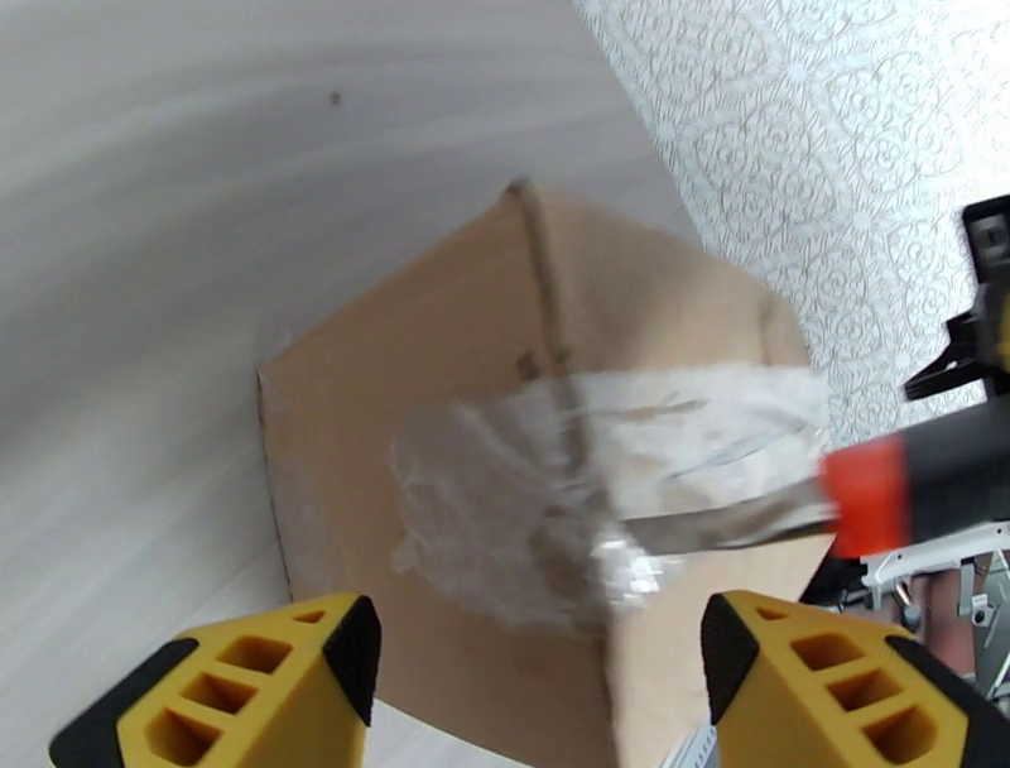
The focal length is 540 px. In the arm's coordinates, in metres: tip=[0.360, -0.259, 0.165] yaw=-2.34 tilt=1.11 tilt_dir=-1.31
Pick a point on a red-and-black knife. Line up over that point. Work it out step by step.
Red-and-black knife: pixel (909, 486)
Going straight down, the gripper lands at: (266, 581)
Gap right in the image ≈ 0.011 m
Gap up in the image ≈ 0.018 m
Image right, in the arm's axes = (cos(yaw), sin(yaw)) = (cos(-2.34), sin(-2.34)) = (-0.696, -0.718)
Image up, in the arm's axes = (-sin(yaw), cos(yaw)) = (0.718, -0.696)
Move = gap right * image right + gap up * image up = 0.011 * (-0.696, -0.718) + 0.018 * (0.718, -0.696) = (0.005, -0.020) m
New position = tip + move = (0.360, -0.259) + (0.005, -0.020) = (0.365, -0.279) m
Distance to move = sqrt(0.005^2 + (-0.020)^2) = 0.021 m
Lined up before the move (within 0.02 m)? 0.021 >= 0.02, so no
